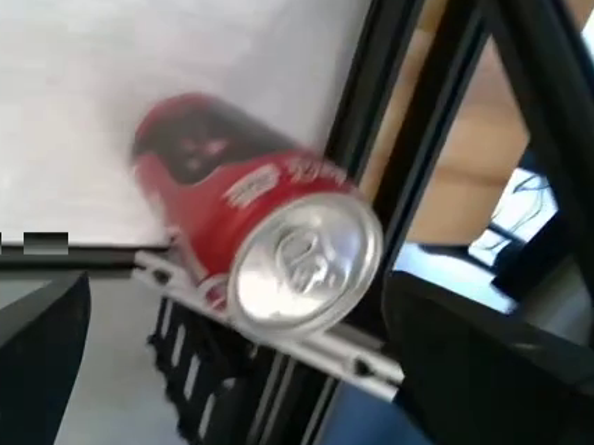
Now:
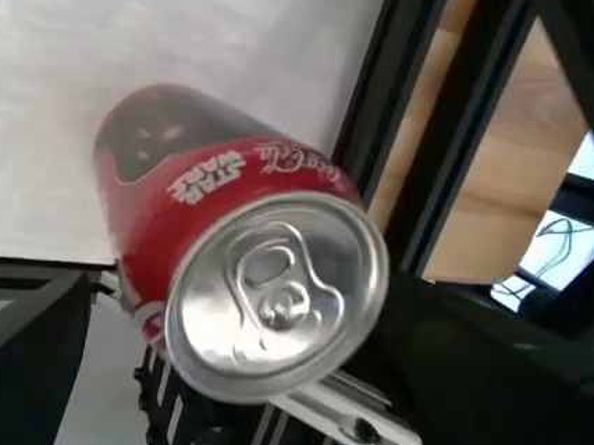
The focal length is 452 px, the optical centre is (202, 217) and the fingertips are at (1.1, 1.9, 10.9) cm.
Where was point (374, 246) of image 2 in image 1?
[371, 232]
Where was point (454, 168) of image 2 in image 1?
[427, 155]
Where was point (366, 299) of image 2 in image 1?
[363, 269]
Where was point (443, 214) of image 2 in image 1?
[419, 193]
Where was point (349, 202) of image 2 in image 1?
[353, 199]
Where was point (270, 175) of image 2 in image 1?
[297, 184]
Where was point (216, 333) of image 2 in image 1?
[261, 294]
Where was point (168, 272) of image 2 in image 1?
[229, 255]
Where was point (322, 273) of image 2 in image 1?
[333, 251]
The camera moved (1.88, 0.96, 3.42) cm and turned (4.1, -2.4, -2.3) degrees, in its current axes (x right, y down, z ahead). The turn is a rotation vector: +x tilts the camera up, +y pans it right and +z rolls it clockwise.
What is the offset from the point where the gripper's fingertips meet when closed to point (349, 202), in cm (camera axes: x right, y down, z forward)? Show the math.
In image 1: (353, 199)
Lens distortion: small
Without the rotation = (353, 199) rotated by (-4.1, 2.4, 2.3) degrees = (374, 238)
Shift in y = 238 − 202 = 36 px
Pixels from centre = 238 − 217 = 21 px
Depth = (focal length × move down − pixels from centre × move ahead) ÷ shift = (452 × 0.96 − 21 × 3.42) ÷ 36 = (433.92 − 71.82) ÷ 36 = 362.1 ÷ 36 = 10.1 cm
Right of the camera = (x − centre x) × depth ÷ focal length = (349 − 202) × 10.1 ÷ 452 = 3.3 cm
Down from the camera = (y − centre y) × depth ÷ focal length = (202 − 217) × 10.1 ÷ 452 = -0.3 cm
From the fingertips = (right, down, depth) − fingertips = (3.3, -0.3, 10.1) − (1.1, 1.9, 10.9) = (2.2, -2.2, -0.8) cm
Between the fingers? no
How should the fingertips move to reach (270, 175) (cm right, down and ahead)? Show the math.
In image 1: (297, 184)
Lens distortion: small
Without the rotation = (297, 184) rotated by (-4.1, 2.4, 2.3) degrees = (317, 220)
Shift in x = 317 − 270 = 47 px
Pixels from centre = 317 − 202 = 115 px
Depth = (focal length × move right − pixels from centre × move ahead) ÷ shift = (452 × 1.88 − 115 × 3.42) ÷ 47 = (849.76 − 393.3) ÷ 47 = 456.46 ÷ 47 = 9.7 cm
Right of the camera = (x − centre x) × depth ÷ focal length = (270 − 202) × 9.7 ÷ 452 = 1.5 cm
Down from the camera = (y − centre y) × depth ÷ focal length = (175 − 217) × 9.7 ÷ 452 = -0.9 cm
From the fingertips = (right, down, depth) − fingertips = (1.5, -0.9, 9.7) − (1.1, 1.9, 10.9) = (0.4, -2.8, -1.2) cm
Between the fingers? no
